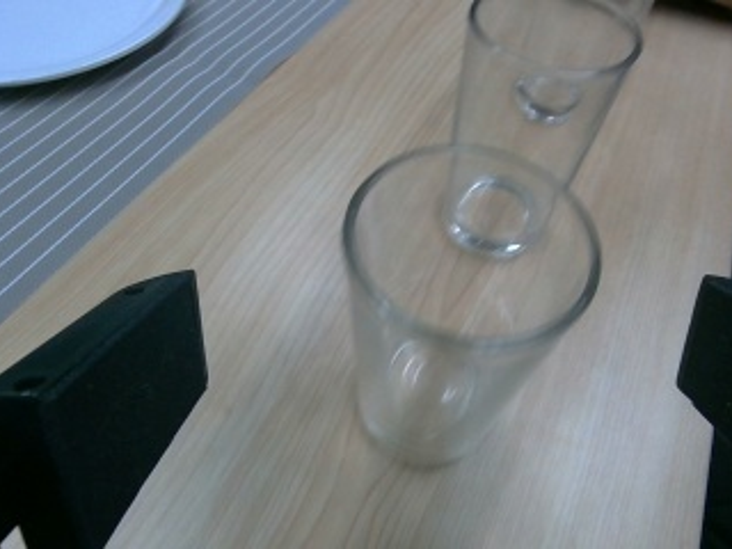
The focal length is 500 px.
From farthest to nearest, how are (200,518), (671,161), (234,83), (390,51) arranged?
(390,51) → (234,83) → (671,161) → (200,518)

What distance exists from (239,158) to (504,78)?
16.8 cm

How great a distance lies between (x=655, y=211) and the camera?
0.271 m

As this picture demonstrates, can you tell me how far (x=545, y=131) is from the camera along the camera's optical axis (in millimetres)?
183

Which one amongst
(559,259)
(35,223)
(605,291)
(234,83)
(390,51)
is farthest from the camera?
(390,51)

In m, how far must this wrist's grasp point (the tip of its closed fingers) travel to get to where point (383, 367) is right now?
0.045

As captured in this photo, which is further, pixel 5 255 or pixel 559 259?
pixel 5 255

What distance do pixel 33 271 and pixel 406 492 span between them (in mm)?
204

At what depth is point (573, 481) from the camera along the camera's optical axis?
192 millimetres

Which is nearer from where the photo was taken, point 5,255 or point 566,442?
point 566,442

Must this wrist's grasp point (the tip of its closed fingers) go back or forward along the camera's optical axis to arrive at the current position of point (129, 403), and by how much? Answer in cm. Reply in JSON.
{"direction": "back", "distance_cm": 4.2}

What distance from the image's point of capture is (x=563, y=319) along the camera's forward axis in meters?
0.120

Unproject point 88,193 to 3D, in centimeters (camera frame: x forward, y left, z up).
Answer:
(27.5, 15.0, 4.4)

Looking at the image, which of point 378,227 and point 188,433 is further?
point 188,433

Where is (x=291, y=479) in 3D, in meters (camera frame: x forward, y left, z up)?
(0.194, 0.029, -0.080)

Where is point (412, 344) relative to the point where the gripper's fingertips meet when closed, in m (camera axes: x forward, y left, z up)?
(0.017, 0.005, -0.012)

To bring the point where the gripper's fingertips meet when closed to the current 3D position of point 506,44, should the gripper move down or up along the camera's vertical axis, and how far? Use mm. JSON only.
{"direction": "up", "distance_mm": 107}

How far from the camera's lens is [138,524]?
18.6 centimetres

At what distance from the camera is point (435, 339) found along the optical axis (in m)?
0.122

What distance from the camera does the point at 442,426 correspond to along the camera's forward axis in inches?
6.45

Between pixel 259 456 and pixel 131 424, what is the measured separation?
13.9 centimetres

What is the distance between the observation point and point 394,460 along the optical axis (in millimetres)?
199

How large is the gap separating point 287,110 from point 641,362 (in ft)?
0.809

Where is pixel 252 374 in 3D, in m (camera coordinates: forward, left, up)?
(0.218, 0.049, -0.043)

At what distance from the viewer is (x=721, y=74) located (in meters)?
0.343

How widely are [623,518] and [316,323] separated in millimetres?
149

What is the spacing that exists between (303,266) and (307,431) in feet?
0.270
